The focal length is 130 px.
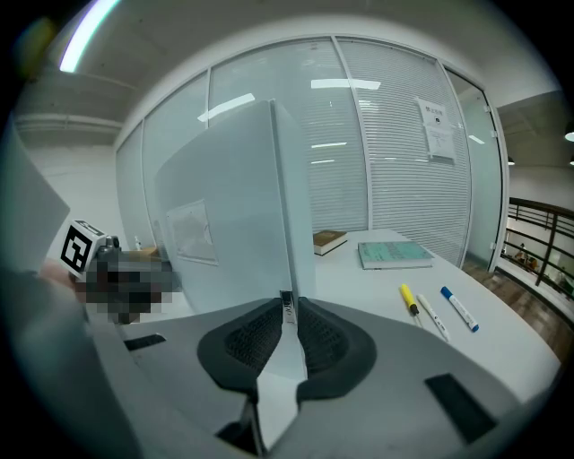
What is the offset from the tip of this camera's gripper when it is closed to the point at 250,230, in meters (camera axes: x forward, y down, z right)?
(0.003, -0.053, -0.025)

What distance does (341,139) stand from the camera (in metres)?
0.750

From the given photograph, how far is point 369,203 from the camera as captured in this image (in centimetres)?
81.4

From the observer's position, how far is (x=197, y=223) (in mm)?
125

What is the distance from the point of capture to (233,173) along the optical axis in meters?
0.103

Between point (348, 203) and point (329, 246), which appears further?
point (348, 203)

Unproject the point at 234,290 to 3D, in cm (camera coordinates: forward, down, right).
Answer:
(12.7, 6.1, -5.6)

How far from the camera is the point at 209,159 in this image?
4.21 inches

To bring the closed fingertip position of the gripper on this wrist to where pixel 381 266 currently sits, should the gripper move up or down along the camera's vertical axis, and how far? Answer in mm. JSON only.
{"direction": "down", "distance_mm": 67}

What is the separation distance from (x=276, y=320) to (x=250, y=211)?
0.088m

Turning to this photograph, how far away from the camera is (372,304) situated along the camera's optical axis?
0.273 metres

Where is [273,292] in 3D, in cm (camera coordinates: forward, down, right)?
(11.4, 5.5, -1.4)

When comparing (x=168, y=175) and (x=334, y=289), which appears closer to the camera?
(x=168, y=175)

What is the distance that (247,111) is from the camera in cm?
9.0

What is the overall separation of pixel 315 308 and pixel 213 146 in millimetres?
158

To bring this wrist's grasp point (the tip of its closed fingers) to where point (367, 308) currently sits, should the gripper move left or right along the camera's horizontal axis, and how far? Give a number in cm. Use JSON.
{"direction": "right", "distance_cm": 18.8}

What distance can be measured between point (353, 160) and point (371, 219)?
1.342 ft

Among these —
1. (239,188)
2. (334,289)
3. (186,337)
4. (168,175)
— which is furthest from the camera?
(334,289)

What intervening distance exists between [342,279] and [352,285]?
45mm

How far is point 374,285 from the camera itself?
0.335 metres

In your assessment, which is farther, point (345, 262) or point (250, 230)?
point (345, 262)

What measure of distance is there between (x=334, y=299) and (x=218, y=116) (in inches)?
53.86

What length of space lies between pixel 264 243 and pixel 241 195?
0.043 m

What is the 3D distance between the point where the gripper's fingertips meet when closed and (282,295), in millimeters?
4

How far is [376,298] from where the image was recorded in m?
0.286

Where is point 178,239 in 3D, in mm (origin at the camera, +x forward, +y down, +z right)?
(144, 11, -140)

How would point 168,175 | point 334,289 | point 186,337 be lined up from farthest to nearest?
point 334,289
point 168,175
point 186,337
